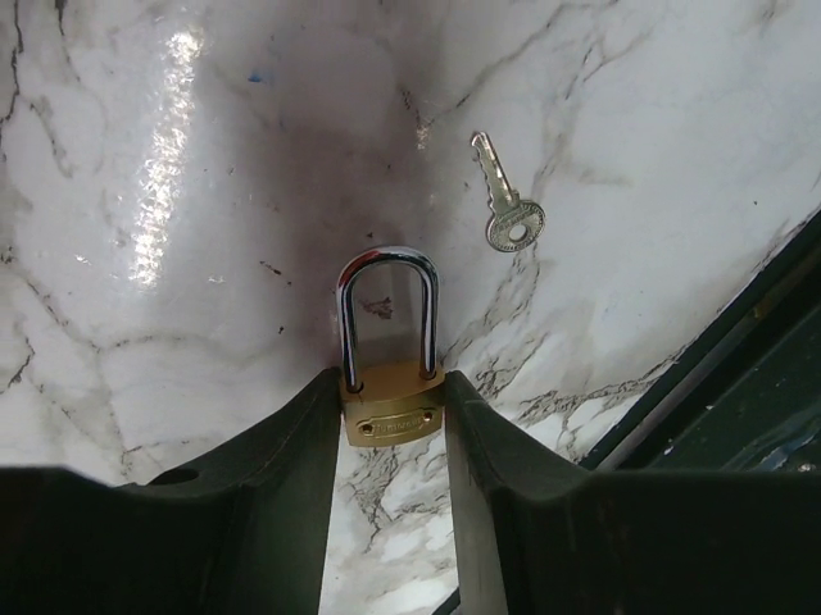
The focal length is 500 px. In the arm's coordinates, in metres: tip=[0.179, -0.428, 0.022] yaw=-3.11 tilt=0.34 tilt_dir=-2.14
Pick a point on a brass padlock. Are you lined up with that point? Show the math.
Brass padlock: pixel (394, 404)
Spot straight below the gripper: (392, 376)
Offset right in the image ≈ -0.001 m
Offset up in the image ≈ 0.002 m
Image right, in the arm's axes = (cos(yaw), sin(yaw)) = (cos(-3.11), sin(-3.11)) = (-1.000, -0.032)
Image up, in the arm's axes = (-sin(yaw), cos(yaw)) = (0.032, -1.000)
Move = offset right × image right + offset up × image up = -0.001 × (-1.000, -0.032) + 0.002 × (0.032, -1.000) = (0.001, -0.002) m
Goal = tip + move = (0.179, -0.428) + (0.001, -0.002) = (0.180, -0.430) m
Length of the move = √(0.001² + (-0.002)²) = 0.002 m
Lined up (within 0.02 m)? 0.002 < 0.02, so yes
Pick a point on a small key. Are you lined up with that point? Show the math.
Small key: pixel (517, 221)
Spot straight below the gripper: (392, 376)
Offset right in the image ≈ 0.034 m
Offset up in the image ≈ 0.046 m
Image right, in the arm's axes = (cos(yaw), sin(yaw)) = (cos(-3.11), sin(-3.11)) = (-1.000, -0.032)
Image up, in the arm's axes = (-sin(yaw), cos(yaw)) = (0.032, -1.000)
Move = offset right × image right + offset up × image up = 0.034 × (-1.000, -0.032) + 0.046 × (0.032, -1.000) = (-0.033, -0.047) m
Goal = tip + move = (0.179, -0.428) + (-0.033, -0.047) = (0.146, -0.475) m
Length of the move = √((-0.033)² + (-0.047)²) = 0.057 m
Lined up (within 0.02 m)? 0.057 ≥ 0.02, so no
